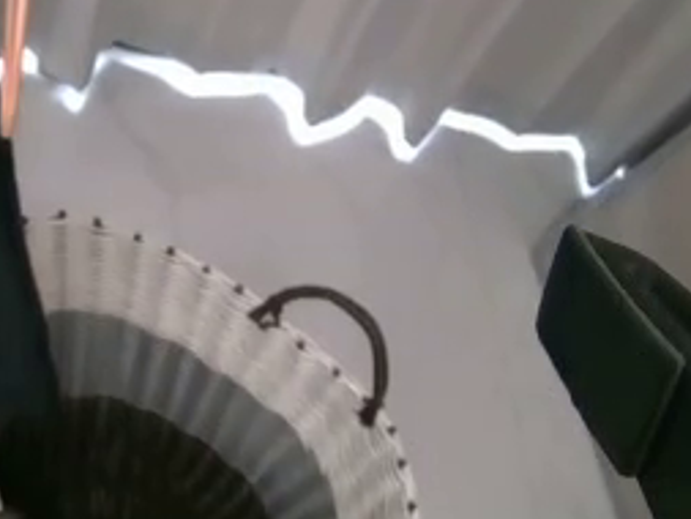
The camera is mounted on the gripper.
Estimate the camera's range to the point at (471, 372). 1.51 meters
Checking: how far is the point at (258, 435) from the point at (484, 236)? 0.82 meters
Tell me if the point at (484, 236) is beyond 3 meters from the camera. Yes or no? no
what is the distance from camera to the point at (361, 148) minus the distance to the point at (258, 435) 0.70 meters
